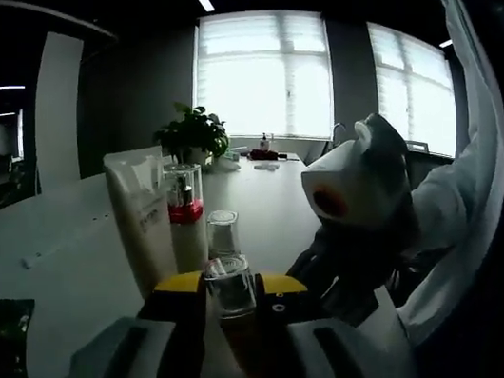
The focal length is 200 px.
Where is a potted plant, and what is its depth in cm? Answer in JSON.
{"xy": [193, 138], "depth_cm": 94.6}
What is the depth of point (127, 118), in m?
2.552
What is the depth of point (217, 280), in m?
0.103
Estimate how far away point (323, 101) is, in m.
2.156
